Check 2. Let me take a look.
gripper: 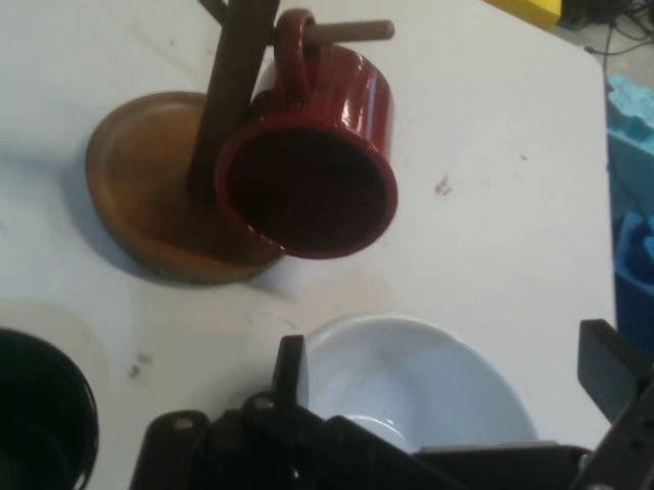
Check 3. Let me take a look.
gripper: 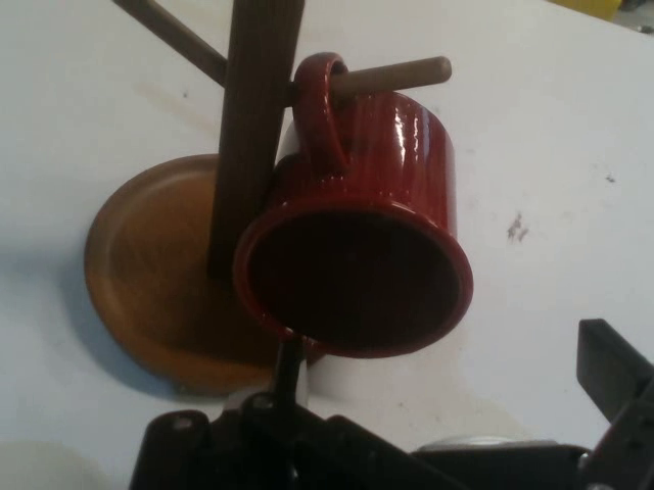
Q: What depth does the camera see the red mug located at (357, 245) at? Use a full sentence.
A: The red mug located at (357, 245) sits 322 mm from the camera.
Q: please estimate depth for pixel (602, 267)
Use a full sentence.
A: Pixel (602, 267) appears at a camera distance of 414 mm.
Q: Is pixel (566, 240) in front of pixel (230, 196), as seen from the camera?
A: no
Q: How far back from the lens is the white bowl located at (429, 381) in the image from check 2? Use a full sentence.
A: Seen from the camera, the white bowl located at (429, 381) in the image from check 2 lies at a depth of 346 mm.
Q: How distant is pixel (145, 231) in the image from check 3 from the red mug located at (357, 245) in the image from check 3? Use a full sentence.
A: In the real scene, the red mug located at (357, 245) in the image from check 3 and pixel (145, 231) in the image from check 3 are separated by 117 mm, point to point.
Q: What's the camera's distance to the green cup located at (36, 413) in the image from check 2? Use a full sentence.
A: The camera sees the green cup located at (36, 413) in the image from check 2 at a depth of 295 mm.
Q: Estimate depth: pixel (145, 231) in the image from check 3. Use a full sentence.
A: Pixel (145, 231) in the image from check 3 appears at a camera distance of 340 mm.
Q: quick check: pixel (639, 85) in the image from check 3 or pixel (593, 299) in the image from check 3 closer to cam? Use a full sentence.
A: Pixel (639, 85) in the image from check 3 and pixel (593, 299) in the image from check 3 differ in depth, and the closer of them is pixel (593, 299) in the image from check 3.
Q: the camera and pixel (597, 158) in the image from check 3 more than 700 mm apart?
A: no
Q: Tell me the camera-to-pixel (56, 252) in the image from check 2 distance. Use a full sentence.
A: Measured from the camera, pixel (56, 252) in the image from check 2 is 363 mm away.
